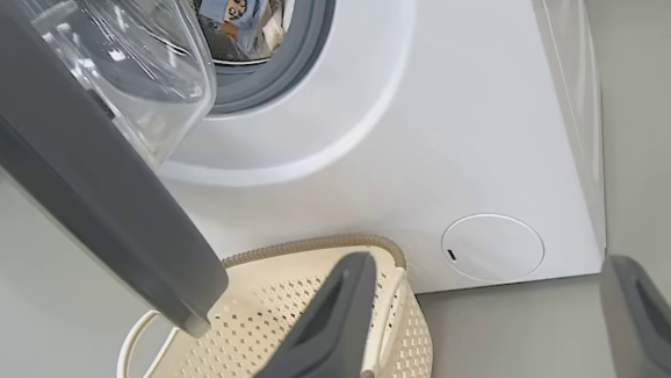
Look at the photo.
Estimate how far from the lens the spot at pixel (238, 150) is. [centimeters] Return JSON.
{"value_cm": 59.2}
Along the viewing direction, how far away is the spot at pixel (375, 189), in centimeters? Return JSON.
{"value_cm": 54.6}
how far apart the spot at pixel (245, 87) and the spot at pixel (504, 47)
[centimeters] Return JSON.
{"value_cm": 24.5}
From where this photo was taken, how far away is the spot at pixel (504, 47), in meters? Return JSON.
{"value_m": 0.406}
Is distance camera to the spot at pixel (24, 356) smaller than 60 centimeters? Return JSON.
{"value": false}
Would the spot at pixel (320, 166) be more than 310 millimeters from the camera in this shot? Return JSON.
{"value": true}
